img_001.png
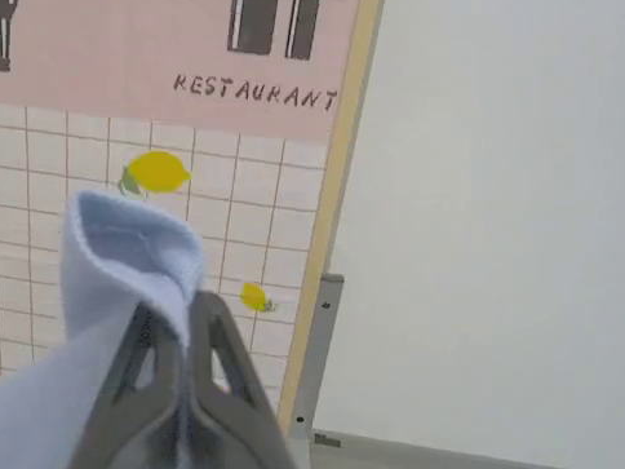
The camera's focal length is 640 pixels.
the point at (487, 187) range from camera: 921 mm
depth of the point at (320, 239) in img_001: 747 mm
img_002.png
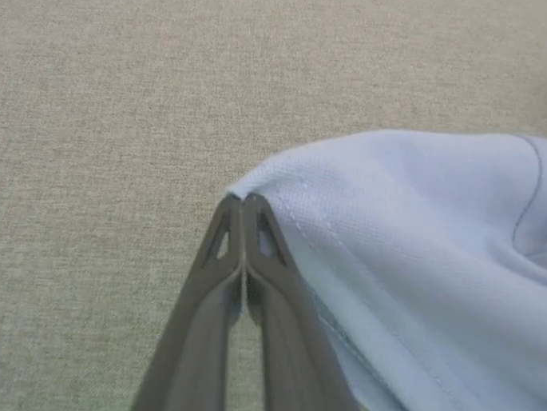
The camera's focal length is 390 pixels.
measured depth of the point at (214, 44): 207 mm
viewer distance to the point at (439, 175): 140 mm
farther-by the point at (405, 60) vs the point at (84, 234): 73 mm
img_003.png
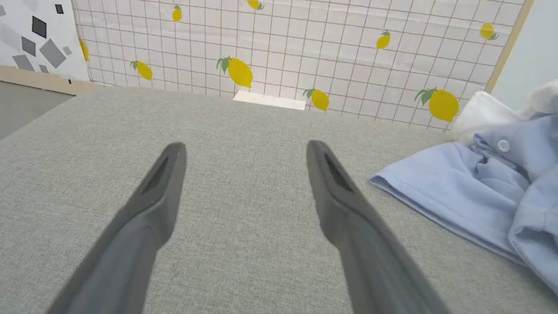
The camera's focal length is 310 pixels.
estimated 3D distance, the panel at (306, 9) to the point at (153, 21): 461 mm
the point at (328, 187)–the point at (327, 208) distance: 6 mm
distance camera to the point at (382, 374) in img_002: 127 mm
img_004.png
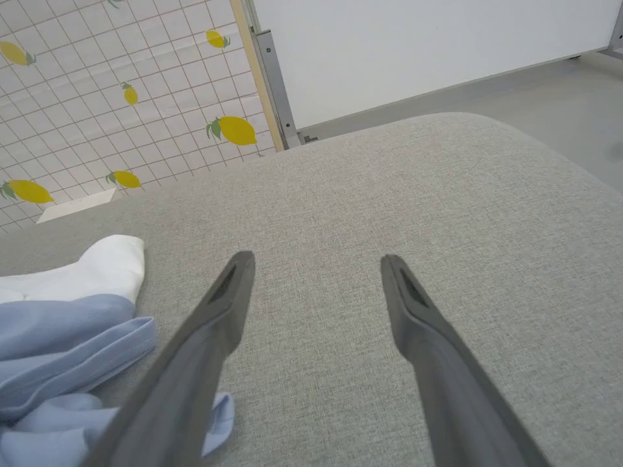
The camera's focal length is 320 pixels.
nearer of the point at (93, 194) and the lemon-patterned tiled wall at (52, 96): the lemon-patterned tiled wall at (52, 96)
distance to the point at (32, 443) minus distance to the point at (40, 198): -722 mm
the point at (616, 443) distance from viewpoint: 137 mm
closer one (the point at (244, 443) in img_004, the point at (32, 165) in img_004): the point at (244, 443) in img_004
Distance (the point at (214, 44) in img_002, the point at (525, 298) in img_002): 179 mm
